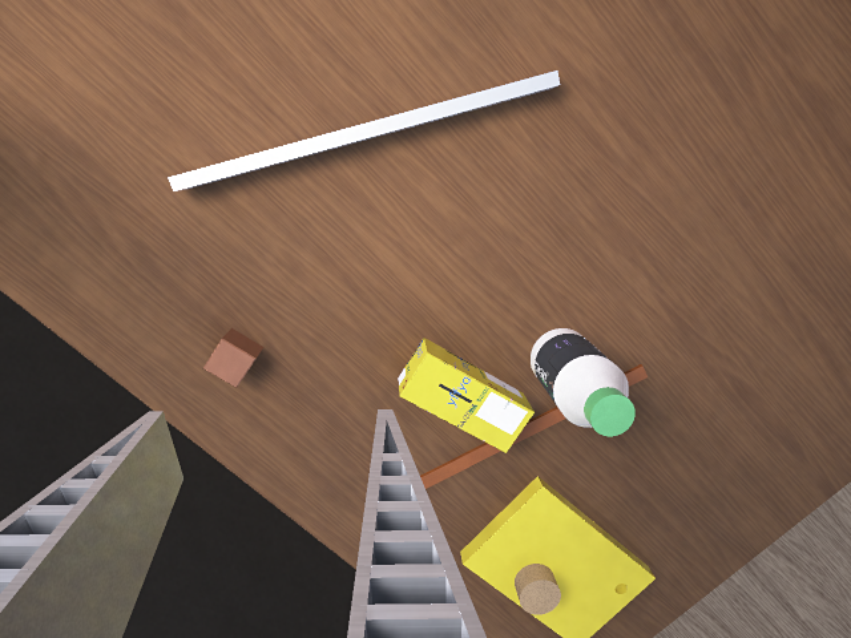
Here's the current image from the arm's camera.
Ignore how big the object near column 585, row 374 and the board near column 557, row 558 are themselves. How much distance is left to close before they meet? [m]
About 0.088 m.

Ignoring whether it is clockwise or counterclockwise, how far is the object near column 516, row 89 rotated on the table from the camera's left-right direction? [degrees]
About 15°.

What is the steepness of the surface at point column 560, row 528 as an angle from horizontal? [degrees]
About 0°.

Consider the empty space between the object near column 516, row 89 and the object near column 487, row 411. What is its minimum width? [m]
About 0.162 m.

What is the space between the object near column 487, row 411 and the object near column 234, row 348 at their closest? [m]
About 0.114 m.

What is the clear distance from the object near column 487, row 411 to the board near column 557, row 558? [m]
About 0.061 m.

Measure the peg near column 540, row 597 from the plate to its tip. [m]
About 0.021 m.

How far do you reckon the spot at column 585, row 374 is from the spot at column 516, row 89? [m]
About 0.206 m.

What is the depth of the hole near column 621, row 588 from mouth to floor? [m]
About 0.006 m.

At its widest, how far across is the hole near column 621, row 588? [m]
About 0.012 m.

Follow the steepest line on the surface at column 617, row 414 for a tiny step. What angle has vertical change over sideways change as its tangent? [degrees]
About 0°.

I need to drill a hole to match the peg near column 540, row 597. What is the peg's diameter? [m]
About 0.037 m.

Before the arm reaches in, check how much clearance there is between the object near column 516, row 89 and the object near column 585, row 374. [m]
About 0.186 m.

